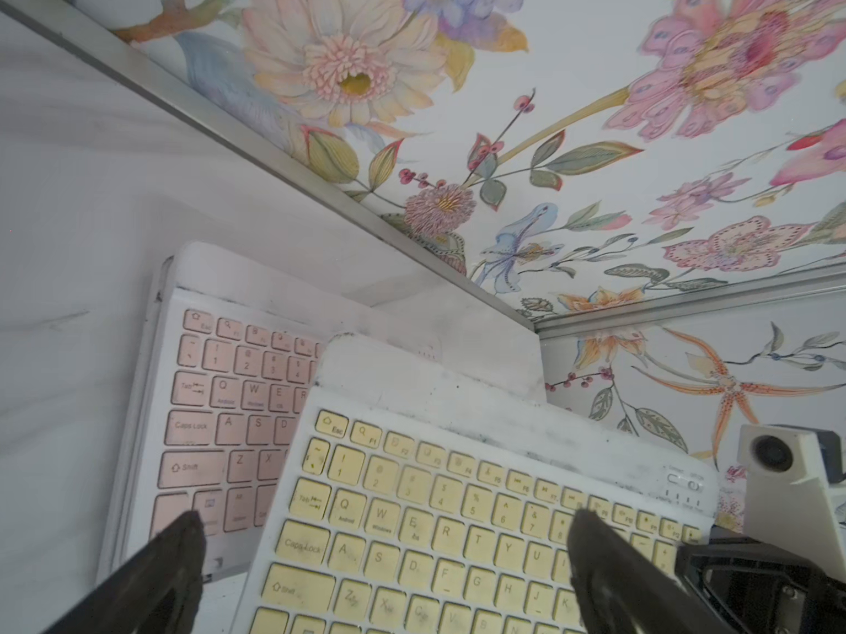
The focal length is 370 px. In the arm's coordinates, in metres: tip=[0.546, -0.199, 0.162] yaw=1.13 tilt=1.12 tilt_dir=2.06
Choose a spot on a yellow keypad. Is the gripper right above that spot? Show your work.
Yellow keypad: at (333, 423)
Spot straight below the gripper: (185, 502)
Error right in the image ≈ 0.024 m
Error up in the image ≈ 0.030 m
Image right, in the arm's axes = (cos(yaw), sin(yaw)) = (cos(1.13), sin(1.13)) = (0.427, 0.904)
Image up, in the arm's axes = (-sin(yaw), cos(yaw)) = (-0.904, 0.427)
Move = error right * image right + error up * image up = 0.024 * (0.427, 0.904) + 0.030 * (-0.904, 0.427) = (-0.017, 0.035) m
Target = tip + move = (0.546, -0.199) + (-0.017, 0.035) = (0.529, -0.164) m
Distance to move = sqrt((-0.017)^2 + 0.035^2) = 0.039 m
Lined up (within 0.02 m)? 0.039 >= 0.02, so no
